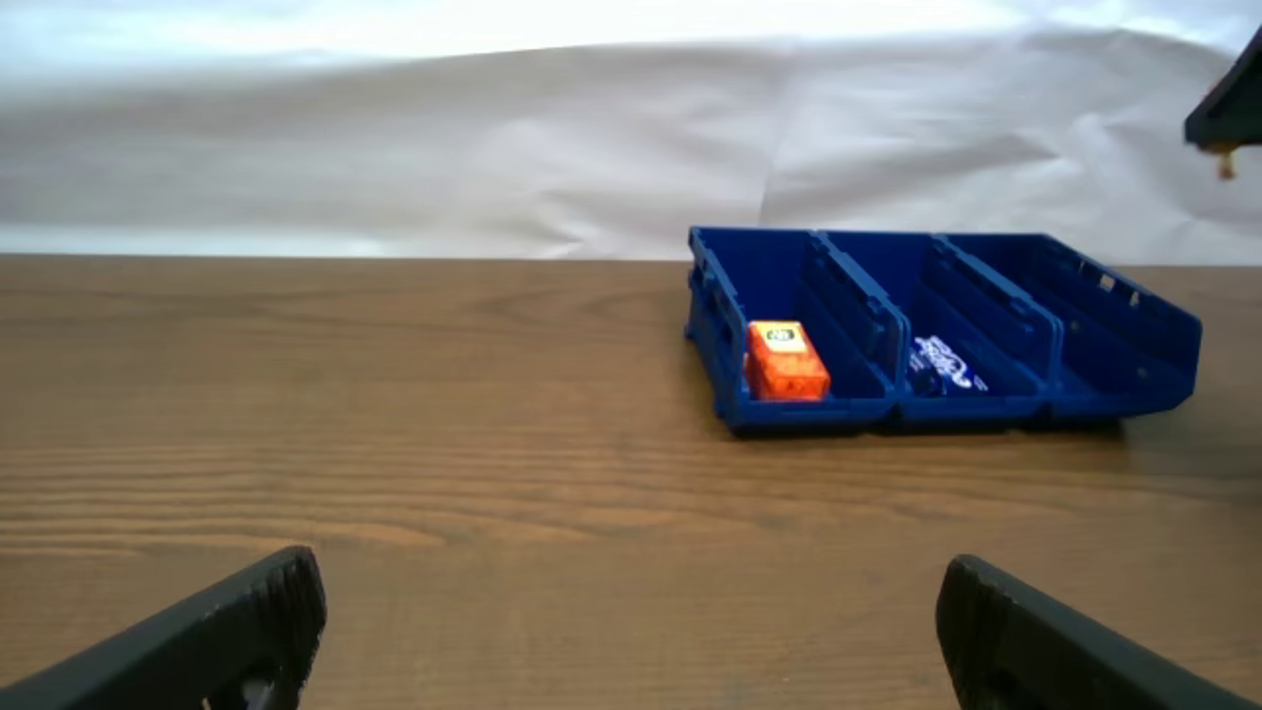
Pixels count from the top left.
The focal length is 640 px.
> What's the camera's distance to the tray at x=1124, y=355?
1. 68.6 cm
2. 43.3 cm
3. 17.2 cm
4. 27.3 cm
2
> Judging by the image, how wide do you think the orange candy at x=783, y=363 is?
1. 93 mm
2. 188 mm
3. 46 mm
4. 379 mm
3
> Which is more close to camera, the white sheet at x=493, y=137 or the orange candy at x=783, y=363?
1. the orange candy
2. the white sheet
1
